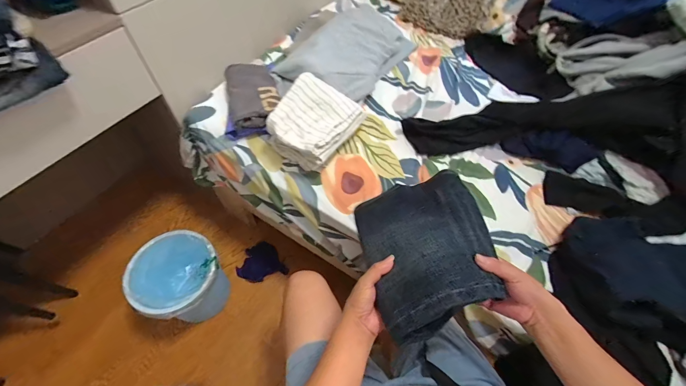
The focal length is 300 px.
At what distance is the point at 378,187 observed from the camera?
70.8 centimetres

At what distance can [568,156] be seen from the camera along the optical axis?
731 mm

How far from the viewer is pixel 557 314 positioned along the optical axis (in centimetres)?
39.2

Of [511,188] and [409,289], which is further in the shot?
[511,188]

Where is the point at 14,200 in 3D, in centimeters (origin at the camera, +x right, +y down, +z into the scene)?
(-103.4, 2.5, 94.1)

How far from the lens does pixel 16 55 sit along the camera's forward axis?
483 mm

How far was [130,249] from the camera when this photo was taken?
1155 mm

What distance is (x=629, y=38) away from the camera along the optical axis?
675mm

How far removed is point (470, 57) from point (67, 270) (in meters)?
1.547

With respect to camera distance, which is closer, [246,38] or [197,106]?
[197,106]

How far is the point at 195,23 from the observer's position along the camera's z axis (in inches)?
47.57

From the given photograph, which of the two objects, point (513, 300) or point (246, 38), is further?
point (246, 38)

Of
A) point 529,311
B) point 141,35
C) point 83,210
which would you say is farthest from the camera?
point 83,210

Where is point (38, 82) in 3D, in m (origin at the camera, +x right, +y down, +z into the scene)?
(-0.529, -0.191, 0.519)

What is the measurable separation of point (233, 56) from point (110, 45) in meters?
0.718

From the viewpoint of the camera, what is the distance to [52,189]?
1.003 m

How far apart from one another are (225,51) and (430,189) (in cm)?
121.4

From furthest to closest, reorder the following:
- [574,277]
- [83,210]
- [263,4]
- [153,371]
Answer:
[263,4] → [83,210] → [153,371] → [574,277]

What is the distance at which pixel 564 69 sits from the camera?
78.6cm

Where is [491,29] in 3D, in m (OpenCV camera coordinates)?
(0.489, -0.538, 0.983)

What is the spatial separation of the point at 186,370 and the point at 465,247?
3.121 ft

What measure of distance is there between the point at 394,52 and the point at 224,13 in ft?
2.429

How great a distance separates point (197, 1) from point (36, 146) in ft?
2.750
